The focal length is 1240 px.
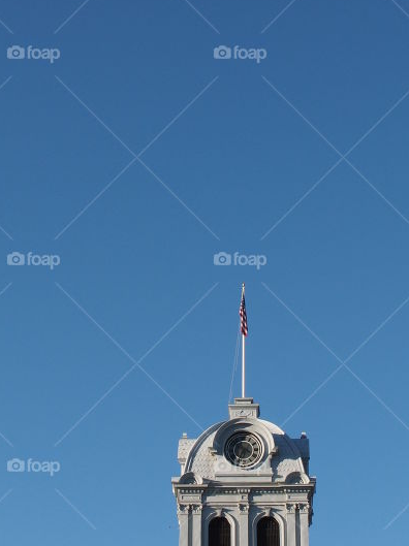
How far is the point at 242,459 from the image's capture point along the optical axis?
7831 centimetres

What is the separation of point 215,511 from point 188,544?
2.59 meters

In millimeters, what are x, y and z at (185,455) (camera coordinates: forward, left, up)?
(78340, 1180, -11378)

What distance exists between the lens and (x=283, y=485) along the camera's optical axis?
7660 centimetres

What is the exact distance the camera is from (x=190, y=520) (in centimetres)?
7636

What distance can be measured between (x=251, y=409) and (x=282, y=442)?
112 inches

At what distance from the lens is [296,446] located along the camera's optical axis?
7910cm

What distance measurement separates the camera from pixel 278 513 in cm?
7658

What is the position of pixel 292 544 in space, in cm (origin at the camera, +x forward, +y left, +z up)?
(7561, -532, -1628)

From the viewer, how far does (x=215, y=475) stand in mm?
77441

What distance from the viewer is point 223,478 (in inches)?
3042

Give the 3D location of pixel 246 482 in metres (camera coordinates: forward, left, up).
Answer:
(76.81, -2.57, -12.79)

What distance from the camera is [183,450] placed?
258 feet

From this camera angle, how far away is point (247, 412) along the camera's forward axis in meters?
79.5
